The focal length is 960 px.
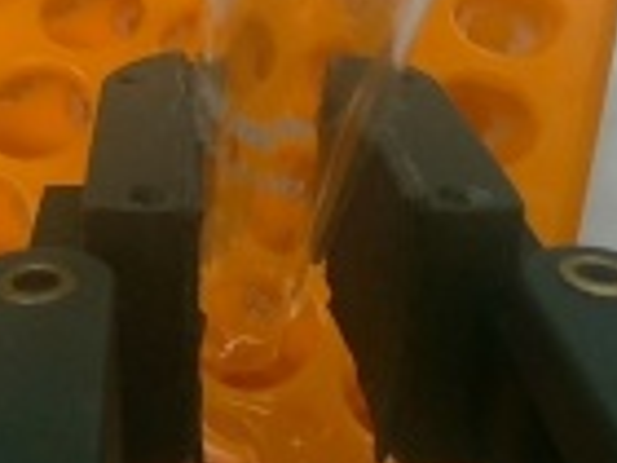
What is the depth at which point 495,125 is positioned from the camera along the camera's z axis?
0.157 metres

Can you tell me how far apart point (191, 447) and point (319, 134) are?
0.029 m

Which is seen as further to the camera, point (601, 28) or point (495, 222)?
point (601, 28)

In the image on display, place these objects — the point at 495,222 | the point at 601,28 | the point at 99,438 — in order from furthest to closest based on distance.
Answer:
the point at 601,28
the point at 495,222
the point at 99,438

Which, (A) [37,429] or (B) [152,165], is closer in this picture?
(A) [37,429]

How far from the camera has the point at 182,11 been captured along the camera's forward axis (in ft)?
0.525

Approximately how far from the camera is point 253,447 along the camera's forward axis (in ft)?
0.420

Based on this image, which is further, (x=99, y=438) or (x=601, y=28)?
(x=601, y=28)

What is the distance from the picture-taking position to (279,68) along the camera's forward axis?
2.90 inches

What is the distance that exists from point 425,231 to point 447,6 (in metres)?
0.095

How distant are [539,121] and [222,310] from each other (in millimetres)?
63

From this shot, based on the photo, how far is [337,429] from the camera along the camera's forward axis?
12.9cm

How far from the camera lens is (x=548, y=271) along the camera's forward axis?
0.079 metres

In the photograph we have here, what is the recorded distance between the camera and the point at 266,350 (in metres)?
0.131

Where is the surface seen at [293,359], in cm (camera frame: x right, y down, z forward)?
(-0.2, 1.7, 13.1)

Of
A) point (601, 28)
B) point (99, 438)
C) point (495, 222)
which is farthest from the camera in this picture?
point (601, 28)

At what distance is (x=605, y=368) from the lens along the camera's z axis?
6.8cm

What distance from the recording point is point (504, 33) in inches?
6.51

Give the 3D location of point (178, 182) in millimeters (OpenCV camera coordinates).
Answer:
(-11, -4, 80)

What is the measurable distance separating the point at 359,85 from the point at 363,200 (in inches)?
0.59

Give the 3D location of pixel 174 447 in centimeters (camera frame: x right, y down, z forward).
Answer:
(-1.2, 1.8, 8.4)

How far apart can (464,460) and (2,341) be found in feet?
0.137

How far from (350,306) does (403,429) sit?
0.046ft
